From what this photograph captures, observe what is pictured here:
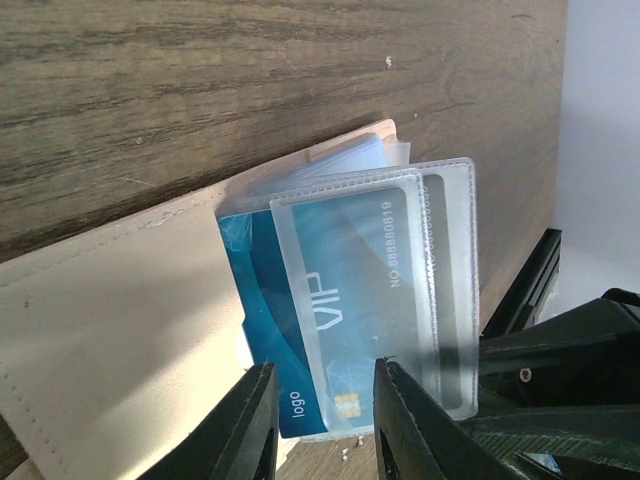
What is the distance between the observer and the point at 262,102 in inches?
4.84

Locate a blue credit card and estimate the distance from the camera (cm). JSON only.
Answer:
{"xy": [262, 311], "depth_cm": 11.6}

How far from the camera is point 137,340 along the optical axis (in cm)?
9.9

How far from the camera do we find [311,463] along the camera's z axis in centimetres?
16.7

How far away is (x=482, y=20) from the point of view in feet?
0.85

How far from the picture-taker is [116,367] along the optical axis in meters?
0.10

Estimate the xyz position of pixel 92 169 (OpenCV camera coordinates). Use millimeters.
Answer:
(-52, -17, 87)

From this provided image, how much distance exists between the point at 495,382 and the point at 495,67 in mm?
237

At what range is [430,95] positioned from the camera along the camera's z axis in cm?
21.3

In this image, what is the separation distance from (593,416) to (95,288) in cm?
14.1

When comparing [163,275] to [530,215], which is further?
[530,215]

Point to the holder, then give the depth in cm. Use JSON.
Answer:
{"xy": [109, 330], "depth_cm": 9.3}

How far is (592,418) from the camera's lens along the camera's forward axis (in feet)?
0.37

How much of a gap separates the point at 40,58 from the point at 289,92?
0.235ft

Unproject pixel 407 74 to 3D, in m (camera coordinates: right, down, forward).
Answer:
(0.041, -0.083, 0.191)

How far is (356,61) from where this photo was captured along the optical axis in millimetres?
158

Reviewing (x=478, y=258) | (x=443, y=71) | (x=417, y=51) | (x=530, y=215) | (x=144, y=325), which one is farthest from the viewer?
(x=530, y=215)

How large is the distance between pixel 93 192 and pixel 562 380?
0.573 feet

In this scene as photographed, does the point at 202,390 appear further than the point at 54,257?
Yes
